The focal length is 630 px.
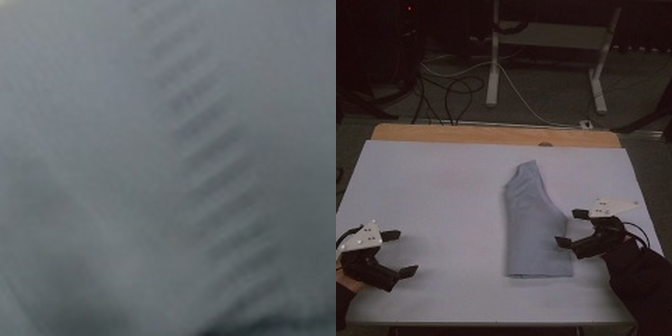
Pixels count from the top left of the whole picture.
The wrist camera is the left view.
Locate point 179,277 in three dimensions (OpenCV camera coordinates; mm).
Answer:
(3, 27, 160)

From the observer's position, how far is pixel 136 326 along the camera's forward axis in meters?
0.16

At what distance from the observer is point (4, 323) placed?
6.33 inches

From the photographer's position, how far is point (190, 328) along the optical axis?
0.510 feet

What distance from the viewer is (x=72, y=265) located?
6.39 inches

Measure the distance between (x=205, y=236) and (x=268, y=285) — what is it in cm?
2.0

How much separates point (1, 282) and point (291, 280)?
0.07 meters

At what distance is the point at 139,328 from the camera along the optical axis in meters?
0.16

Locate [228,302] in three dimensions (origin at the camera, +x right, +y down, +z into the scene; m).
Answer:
(0.015, 0.033, 0.158)

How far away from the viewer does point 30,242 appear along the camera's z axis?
0.543ft

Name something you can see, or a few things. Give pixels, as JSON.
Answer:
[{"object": "garment", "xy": [254, 102]}]

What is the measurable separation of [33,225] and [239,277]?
0.06 m

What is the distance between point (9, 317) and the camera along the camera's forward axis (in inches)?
6.34

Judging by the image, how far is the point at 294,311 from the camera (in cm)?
15.8

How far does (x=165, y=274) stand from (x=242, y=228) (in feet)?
0.08
